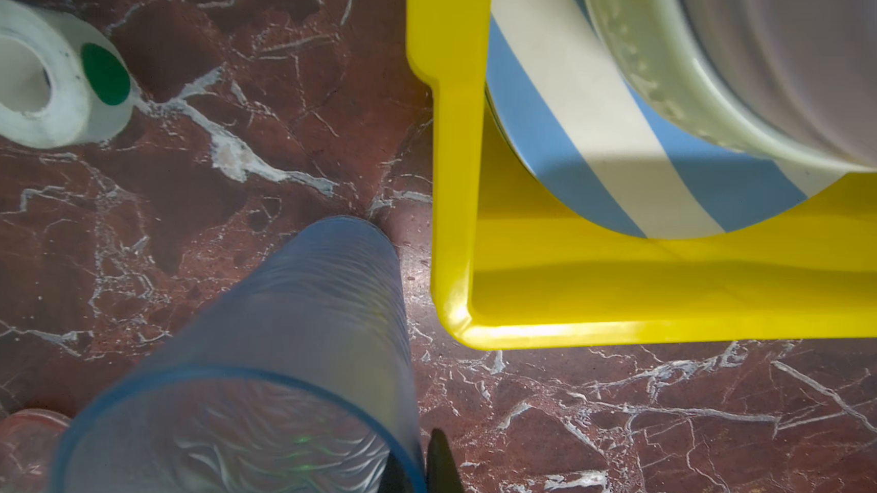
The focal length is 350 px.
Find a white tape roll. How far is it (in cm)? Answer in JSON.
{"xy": [39, 76], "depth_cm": 15.2}
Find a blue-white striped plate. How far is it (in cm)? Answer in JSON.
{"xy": [639, 176], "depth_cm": 15.6}
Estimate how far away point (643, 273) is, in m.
0.135
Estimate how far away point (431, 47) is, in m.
0.084
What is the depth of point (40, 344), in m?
0.219
